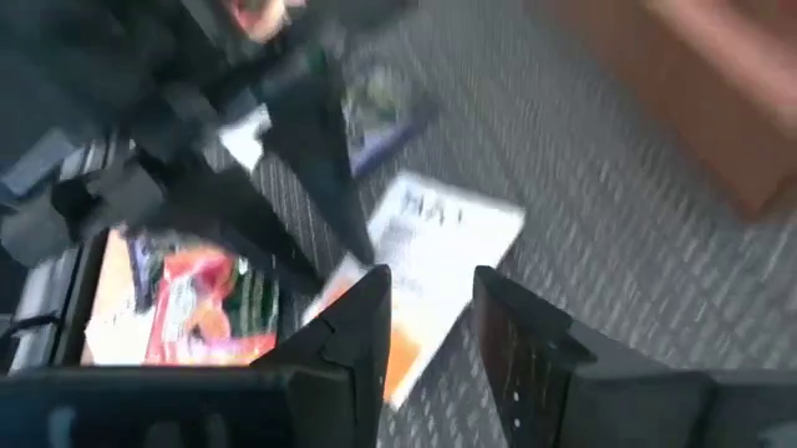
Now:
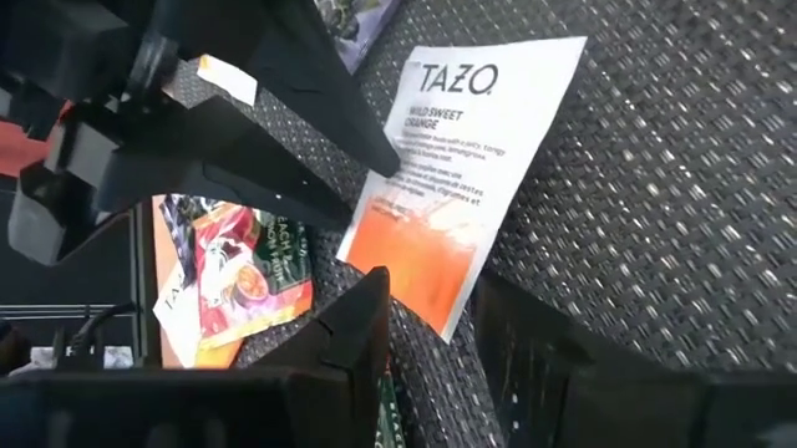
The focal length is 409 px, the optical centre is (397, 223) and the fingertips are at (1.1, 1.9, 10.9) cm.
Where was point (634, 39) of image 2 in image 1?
[552, 226]
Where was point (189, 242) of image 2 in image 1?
[153, 272]
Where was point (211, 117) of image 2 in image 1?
[234, 180]
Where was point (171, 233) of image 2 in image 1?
[131, 260]
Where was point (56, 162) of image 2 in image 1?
[98, 189]
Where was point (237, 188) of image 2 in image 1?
[234, 241]
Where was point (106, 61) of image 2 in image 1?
[181, 132]
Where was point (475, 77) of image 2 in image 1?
[444, 213]
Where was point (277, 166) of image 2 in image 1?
[271, 231]
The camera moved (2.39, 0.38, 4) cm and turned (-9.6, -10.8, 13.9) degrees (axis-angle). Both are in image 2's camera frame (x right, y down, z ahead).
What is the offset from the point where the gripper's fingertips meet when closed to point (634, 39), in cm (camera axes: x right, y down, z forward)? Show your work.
In image 1: (552, 226)
Lens distortion: small
With the camera's turn undone = (552, 226) rotated by (9.6, 10.8, -13.9) degrees = (639, 102)
Parallax in y = 102 - 39 = 63 px
Pixels from centre = 102 - 223 = -121 px
Depth = (focal length × move down - pixels from centre × move ahead) / parallax = (409 × 0.38 - (-121) × 4) / 63 = (155.42 - (-484)) / 63 = 639.42 / 63 = 10.1 cm
Right of the camera = (x - centre x) × depth / focal length = (634 - 397) × 10.1 / 409 = 5.9 cm
Down from the camera = (y - centre y) × depth / focal length = (39 - 223) × 10.1 / 409 = -4.5 cm
Offset = (right, down, depth) - fingertips = (5.9, -4.5, 10.1) - (1.1, 1.9, 10.9) = (4.8, -6.4, -0.8) cm
Between the fingers? no
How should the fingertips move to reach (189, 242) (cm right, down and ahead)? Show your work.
In image 1: (153, 272)
Lens distortion: small
With the camera's turn undone = (153, 272) rotated by (9.6, 10.8, -13.9) degrees = (259, 245)
Parallax in x = 259 - 189 = 70 px
Pixels from centre = 259 - 397 = -138 px
Depth = (focal length × move right - pixels from centre × move ahead) / parallax = (409 × 2.39 - (-138) × 4) / 70 = (977.51 - (-552)) / 70 = 1529.51 / 70 = 21.9 cm
Right of the camera = (x - centre x) × depth / focal length = (189 - 397) × 21.9 / 409 = -11.1 cm
Down from the camera = (y - centre y) × depth / focal length = (242 - 223) × 21.9 / 409 = 1.0 cm
Offset = (right, down, depth) - fingertips = (-11.1, 1.0, 21.9) - (1.1, 1.9, 10.9) = (-12.2, -0.9, 11.0) cm
Between the fingers? no
